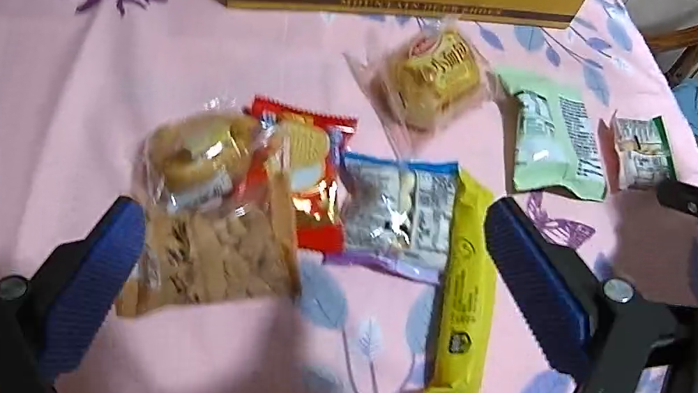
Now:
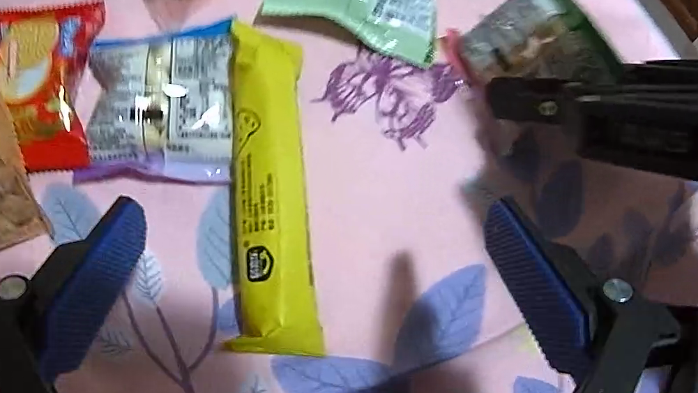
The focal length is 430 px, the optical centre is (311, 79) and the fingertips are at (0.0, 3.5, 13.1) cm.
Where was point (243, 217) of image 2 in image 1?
[452, 311]
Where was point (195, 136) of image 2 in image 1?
[426, 250]
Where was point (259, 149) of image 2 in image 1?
[471, 268]
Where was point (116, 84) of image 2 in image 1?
[377, 200]
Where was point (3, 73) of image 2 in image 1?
[277, 164]
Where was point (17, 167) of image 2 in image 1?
[288, 246]
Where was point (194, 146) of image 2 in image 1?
[423, 256]
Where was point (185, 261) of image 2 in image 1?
[397, 332]
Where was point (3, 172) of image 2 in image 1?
[272, 246]
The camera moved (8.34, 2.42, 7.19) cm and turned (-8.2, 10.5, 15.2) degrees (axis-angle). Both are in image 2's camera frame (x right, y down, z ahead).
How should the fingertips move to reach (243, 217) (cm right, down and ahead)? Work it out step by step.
In image 1: (452, 311)
Lens distortion: too large to triangulate
Estimated depth ≈ 14.1 cm
Right of the camera ≈ -2.3 cm
Down from the camera ≈ 4.7 cm
From the fingertips = (right, down, depth) − fingertips = (-2.3, 4.7, 14.1) − (0.0, 3.5, 13.1) = (-2.3, 1.2, 1.0) cm
Between the fingers? maybe
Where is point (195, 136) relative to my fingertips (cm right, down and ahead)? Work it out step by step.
In image 1: (426, 250)
Lens distortion: too large to triangulate
Estimated depth ≈ 16.0 cm
Right of the camera ≈ -4.5 cm
Down from the camera ≈ 2.2 cm
From the fingertips = (right, down, depth) − fingertips = (-4.5, 2.2, 16.0) − (0.0, 3.5, 13.1) = (-4.5, -1.3, 2.9) cm
Between the fingers? no
